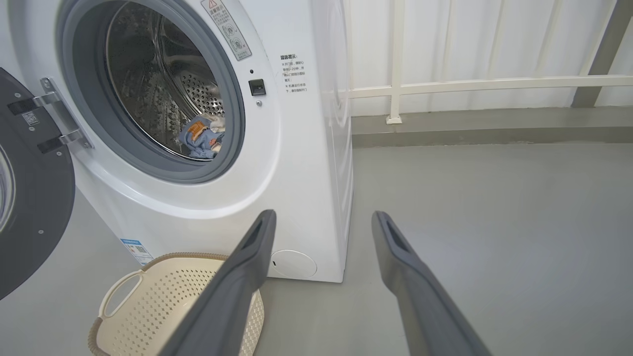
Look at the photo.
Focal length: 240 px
The white railing near x=444, y=84 appears at a camera distance of 101.3 cm.
In camera coordinates, the surface at x=539, y=185 has a depth of 76.1 cm.
Of the surface at x=194, y=133 and the surface at x=490, y=341, the one in front from the camera's view is the surface at x=490, y=341.
Taking depth into account, the white railing near x=444, y=84 and the surface at x=539, y=185 are 52.1 cm apart.
In this photo, of the surface at x=171, y=66 and the surface at x=250, y=45, the one closer to the camera is the surface at x=250, y=45.
distance from the surface at x=493, y=149 to the surface at x=171, y=66 is roughly 119.9 cm
